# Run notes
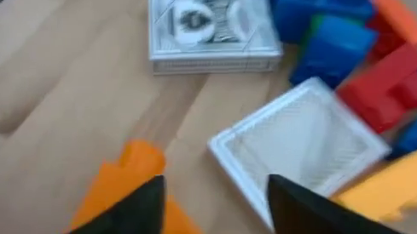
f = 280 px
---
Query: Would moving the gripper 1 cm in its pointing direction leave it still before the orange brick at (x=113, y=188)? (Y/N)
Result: Y.
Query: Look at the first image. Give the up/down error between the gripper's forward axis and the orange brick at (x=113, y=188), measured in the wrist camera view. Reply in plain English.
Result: 1.7 cm down relative to the gripper axis.
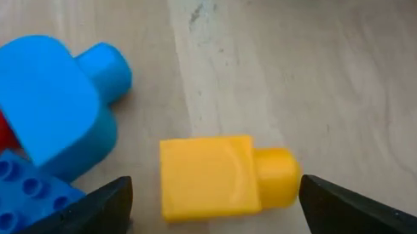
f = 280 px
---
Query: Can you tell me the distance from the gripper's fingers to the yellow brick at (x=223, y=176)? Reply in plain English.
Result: Looks like 0.6 cm.
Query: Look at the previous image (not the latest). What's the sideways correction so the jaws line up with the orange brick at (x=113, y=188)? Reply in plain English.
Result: Probably 4.9 cm left.
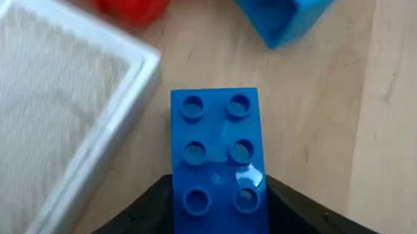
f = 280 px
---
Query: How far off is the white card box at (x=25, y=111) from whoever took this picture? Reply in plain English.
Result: About 9.5 cm.
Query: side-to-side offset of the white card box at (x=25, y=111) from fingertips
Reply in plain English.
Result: It comes to 6.7 cm left.
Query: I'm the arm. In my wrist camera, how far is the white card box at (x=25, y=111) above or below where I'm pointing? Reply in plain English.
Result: It's 3.2 cm up.
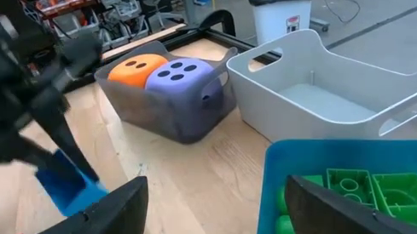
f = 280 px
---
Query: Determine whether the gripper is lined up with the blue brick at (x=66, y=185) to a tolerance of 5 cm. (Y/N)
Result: N.
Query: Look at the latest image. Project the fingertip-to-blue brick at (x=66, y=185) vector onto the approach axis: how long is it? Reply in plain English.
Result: About 10.7 cm along the axis.
